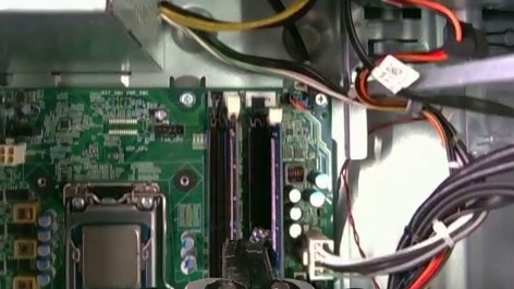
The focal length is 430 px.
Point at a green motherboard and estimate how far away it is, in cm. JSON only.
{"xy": [27, 207], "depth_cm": 21.9}
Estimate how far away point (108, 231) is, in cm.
22.2
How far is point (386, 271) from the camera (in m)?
0.19
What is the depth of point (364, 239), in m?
0.24
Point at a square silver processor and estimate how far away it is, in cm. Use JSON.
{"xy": [109, 247], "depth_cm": 22.1}
